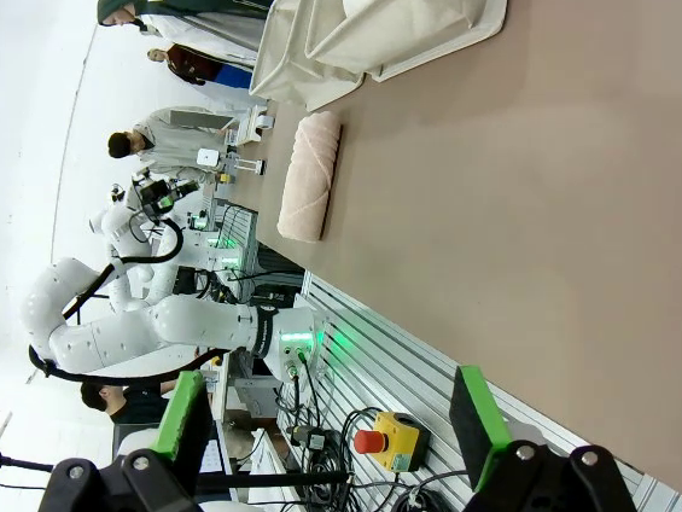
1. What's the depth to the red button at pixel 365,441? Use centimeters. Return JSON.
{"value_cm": 61.1}
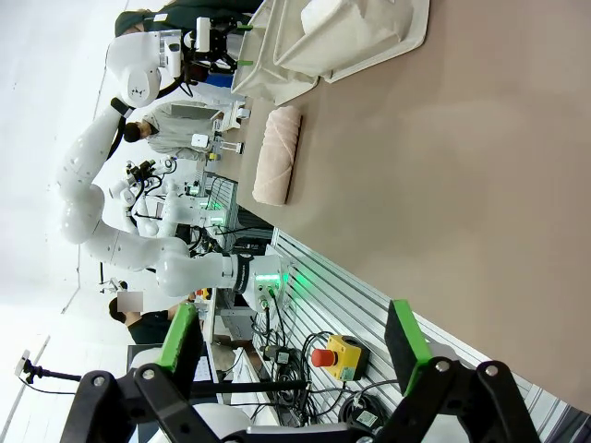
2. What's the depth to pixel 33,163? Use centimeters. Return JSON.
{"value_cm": 393.3}
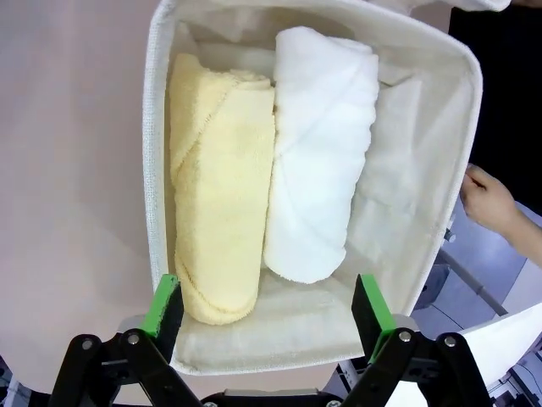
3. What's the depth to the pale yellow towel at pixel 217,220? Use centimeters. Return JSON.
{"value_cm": 22.3}
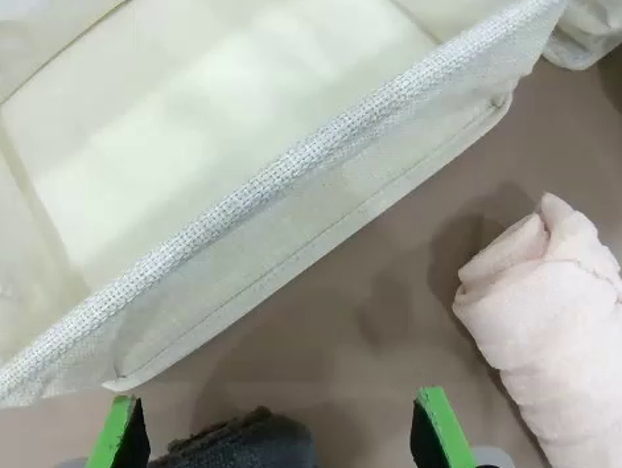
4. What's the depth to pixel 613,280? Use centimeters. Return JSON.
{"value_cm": 17.4}
